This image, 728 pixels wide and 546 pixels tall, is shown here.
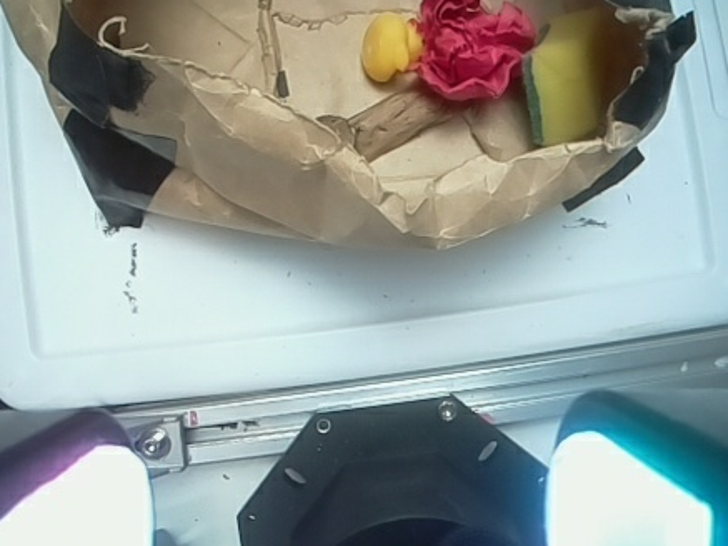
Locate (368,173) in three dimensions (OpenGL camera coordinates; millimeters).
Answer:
(2, 30, -164)

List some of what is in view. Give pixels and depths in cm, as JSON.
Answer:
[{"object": "flower", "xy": [475, 37], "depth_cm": 25.6}, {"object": "yellow duck", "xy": [390, 45], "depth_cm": 26.8}]

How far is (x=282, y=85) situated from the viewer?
0.923 feet

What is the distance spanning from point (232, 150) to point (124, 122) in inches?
1.62

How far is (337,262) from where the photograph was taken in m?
0.283

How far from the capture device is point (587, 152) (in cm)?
17.6

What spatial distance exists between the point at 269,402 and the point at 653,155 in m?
0.238

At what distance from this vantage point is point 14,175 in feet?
0.908

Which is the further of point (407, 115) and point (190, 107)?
point (407, 115)

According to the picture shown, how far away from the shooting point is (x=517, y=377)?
285 mm

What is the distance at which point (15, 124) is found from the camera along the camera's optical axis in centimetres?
27.7

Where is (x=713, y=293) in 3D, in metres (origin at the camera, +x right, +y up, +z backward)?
(0.183, -0.011, -0.288)

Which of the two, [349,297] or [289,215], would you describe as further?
[349,297]

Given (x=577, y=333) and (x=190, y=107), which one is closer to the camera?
(x=190, y=107)

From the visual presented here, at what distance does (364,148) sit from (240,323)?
110 millimetres

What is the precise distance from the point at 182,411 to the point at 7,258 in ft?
0.408

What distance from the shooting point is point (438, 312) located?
28.4 centimetres

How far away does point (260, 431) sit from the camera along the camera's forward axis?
28.0 cm
